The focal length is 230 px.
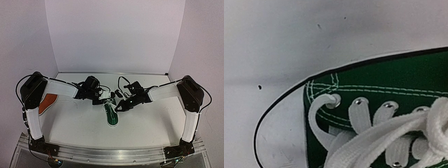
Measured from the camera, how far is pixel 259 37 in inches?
8.82

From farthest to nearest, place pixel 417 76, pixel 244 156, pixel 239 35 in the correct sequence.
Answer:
1. pixel 239 35
2. pixel 244 156
3. pixel 417 76

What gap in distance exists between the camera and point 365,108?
4.33 inches

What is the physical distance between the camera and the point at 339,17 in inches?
7.10

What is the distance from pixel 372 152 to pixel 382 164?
25 mm

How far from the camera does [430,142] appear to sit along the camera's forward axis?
0.227ft

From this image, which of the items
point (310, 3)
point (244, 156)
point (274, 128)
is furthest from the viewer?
point (244, 156)

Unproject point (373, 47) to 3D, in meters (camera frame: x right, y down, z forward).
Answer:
(0.027, -0.026, 0.163)

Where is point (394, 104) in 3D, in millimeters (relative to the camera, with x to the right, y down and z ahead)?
(29, 10, 111)

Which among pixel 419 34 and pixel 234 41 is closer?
pixel 419 34

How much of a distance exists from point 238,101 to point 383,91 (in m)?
0.169

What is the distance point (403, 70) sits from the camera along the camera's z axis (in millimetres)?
119

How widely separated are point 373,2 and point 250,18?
5.55 inches

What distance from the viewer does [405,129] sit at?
0.079m

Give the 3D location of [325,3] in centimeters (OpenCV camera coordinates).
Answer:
(-0.9, -6.8, 18.9)

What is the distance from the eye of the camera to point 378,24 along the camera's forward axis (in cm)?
16.3

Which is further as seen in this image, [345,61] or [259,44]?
[259,44]

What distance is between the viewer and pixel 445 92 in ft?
0.328

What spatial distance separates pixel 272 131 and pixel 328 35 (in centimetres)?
8.8

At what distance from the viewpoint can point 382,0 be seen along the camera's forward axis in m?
0.163

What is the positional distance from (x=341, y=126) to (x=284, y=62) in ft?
0.345

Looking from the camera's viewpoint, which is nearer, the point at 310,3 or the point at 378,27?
the point at 378,27
